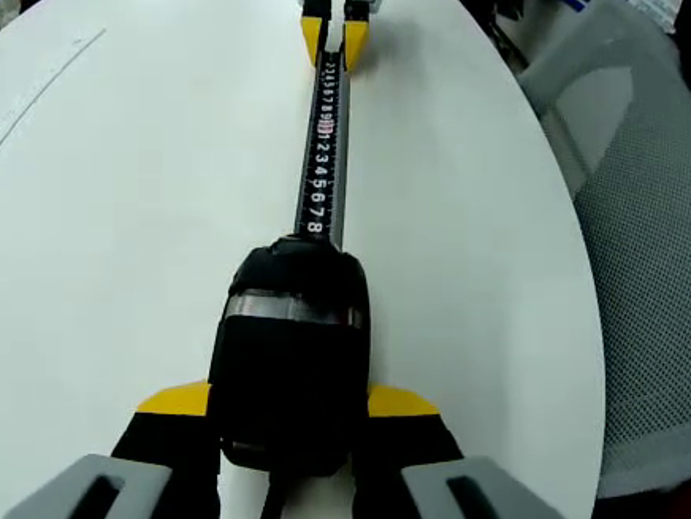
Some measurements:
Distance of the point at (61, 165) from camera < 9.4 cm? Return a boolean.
False
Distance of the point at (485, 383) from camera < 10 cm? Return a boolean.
False
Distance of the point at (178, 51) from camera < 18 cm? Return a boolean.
False
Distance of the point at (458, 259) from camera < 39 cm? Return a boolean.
True
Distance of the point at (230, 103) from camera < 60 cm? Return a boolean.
True
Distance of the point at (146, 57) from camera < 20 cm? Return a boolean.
False
